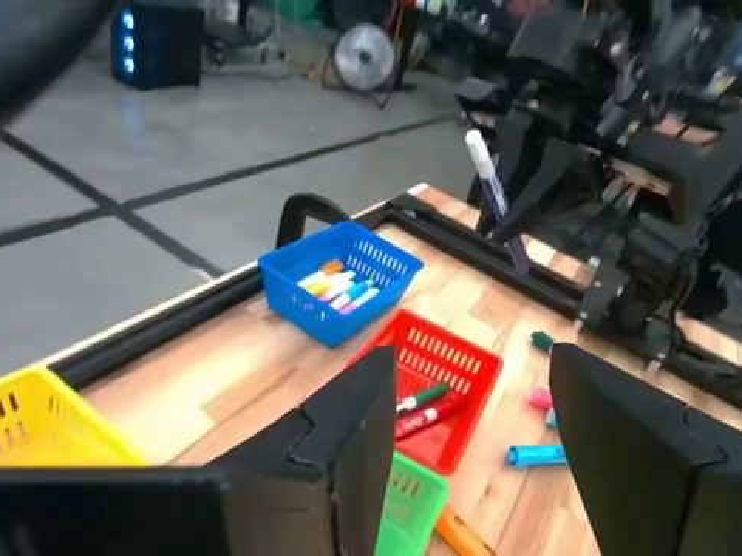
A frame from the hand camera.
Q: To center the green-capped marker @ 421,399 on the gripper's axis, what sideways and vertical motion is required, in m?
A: 0.022 m left, then 0.203 m down.
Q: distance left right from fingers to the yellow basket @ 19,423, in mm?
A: 279 mm left.
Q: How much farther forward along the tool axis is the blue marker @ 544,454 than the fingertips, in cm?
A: 27.0 cm.
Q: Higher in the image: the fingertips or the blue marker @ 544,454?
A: The fingertips.
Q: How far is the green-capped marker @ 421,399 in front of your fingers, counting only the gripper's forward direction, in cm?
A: 30.1 cm.
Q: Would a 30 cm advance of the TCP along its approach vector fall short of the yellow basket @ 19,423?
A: No.
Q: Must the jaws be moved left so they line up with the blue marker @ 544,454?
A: No.
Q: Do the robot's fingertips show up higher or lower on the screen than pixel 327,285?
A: Lower.
